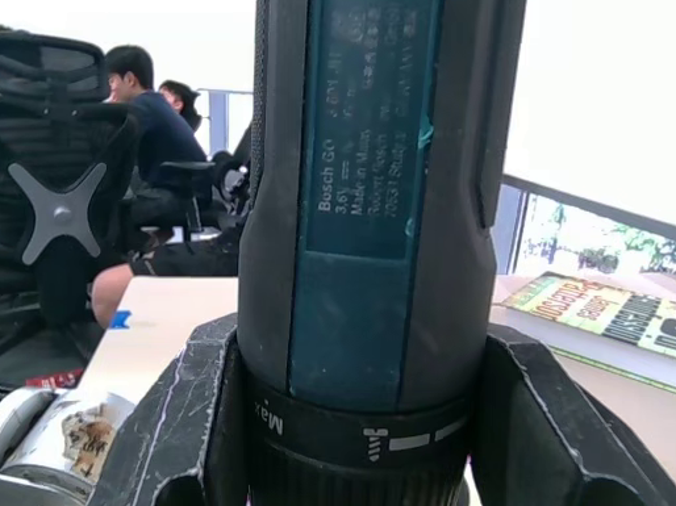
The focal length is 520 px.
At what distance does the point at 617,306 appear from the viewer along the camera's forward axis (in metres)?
0.567

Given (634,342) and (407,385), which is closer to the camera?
(407,385)

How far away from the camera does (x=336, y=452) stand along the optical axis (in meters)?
0.070

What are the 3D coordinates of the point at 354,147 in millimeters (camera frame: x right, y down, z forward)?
(2, -13, 63)

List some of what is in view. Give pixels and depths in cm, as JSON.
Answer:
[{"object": "screwdriver", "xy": [375, 224], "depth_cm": 6.4}]

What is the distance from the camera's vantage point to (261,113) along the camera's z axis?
0.219 ft

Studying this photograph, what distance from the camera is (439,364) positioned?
0.070 metres

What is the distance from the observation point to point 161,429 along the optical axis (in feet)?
0.197

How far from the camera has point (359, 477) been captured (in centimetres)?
7.1

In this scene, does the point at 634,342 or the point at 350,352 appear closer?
the point at 350,352

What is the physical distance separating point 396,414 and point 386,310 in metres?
0.015

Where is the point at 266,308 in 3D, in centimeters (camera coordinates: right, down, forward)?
(-1.0, 0.7, 6.9)

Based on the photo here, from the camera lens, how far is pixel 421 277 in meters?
0.065

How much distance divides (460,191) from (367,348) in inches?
0.90

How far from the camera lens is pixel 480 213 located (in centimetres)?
6.8
